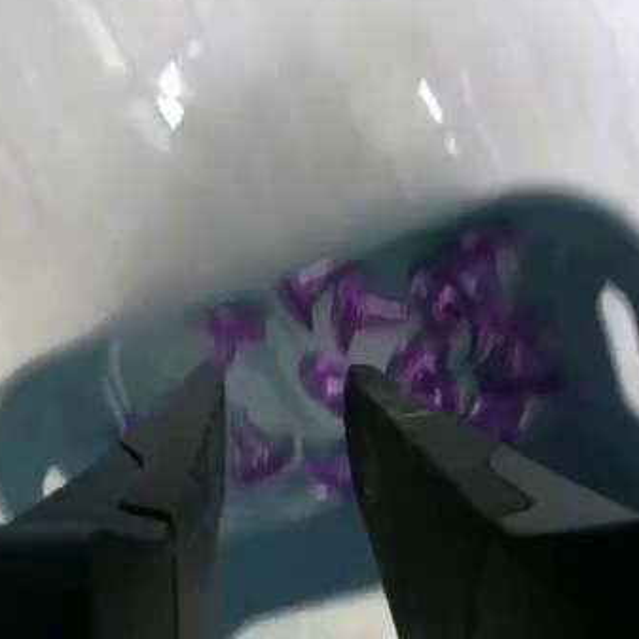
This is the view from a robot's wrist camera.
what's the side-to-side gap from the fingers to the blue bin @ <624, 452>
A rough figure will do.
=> Right by 3 inches
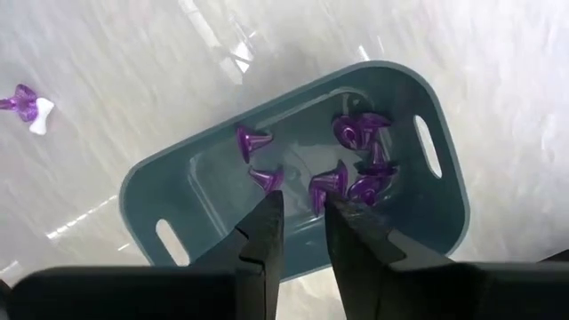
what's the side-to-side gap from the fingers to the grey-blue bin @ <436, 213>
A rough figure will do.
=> Right by 3 inches
